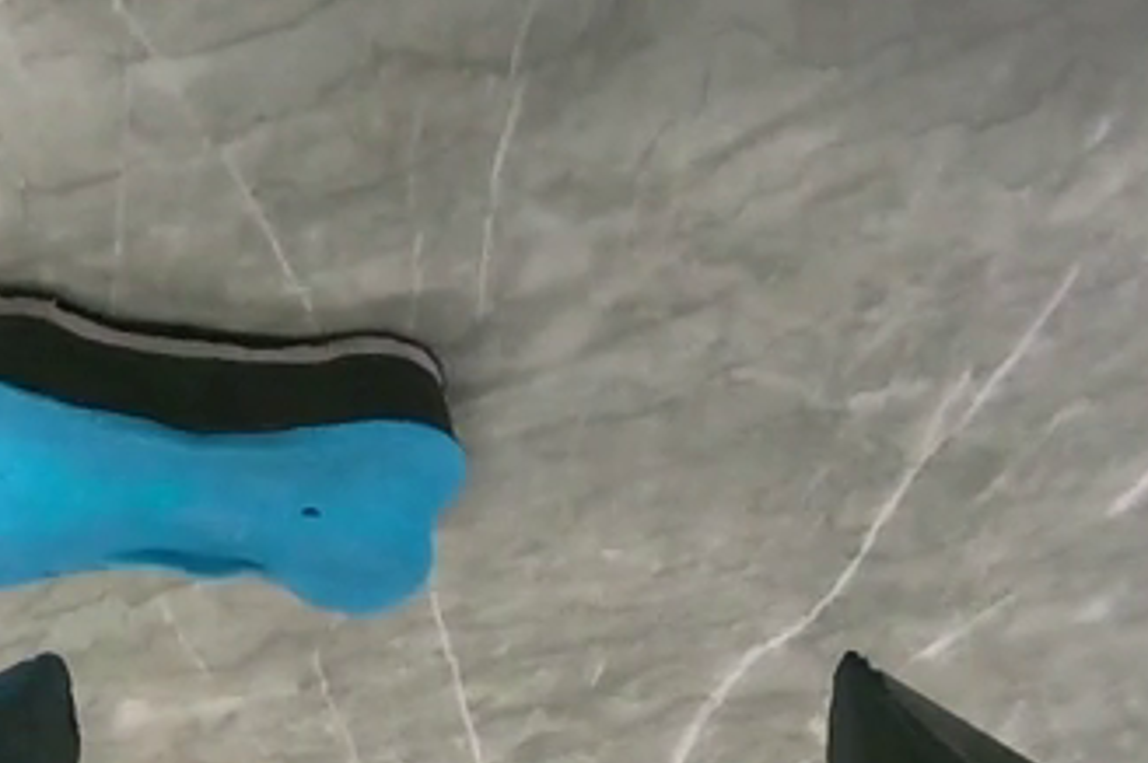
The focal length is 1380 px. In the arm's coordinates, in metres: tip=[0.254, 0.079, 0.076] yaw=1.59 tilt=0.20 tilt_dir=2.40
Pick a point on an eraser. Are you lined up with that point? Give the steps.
Eraser: at (187, 474)
Where the gripper would land: (406, 428)
Gap right in the picture ≈ -0.029 m
Gap up in the picture ≈ -0.001 m
Picture right, in the arm's axes = (cos(yaw), sin(yaw)) = (cos(1.59), sin(1.59)) = (-0.019, 1.000)
Picture up, in the arm's axes = (-sin(yaw), cos(yaw)) = (-1.000, -0.019)
Move = gap right * picture right + gap up * picture up = -0.029 * (-0.019, 1.000) + (-0.001) * (-1.000, -0.019) = (0.002, -0.029) m
Goal = tip + move = (0.254, 0.079) + (0.002, -0.029) = (0.256, 0.050) m
Distance to move = sqrt(0.002^2 + (-0.029)^2) = 0.029 m
Lined up (within 0.02 m)? 0.029 >= 0.02, so no
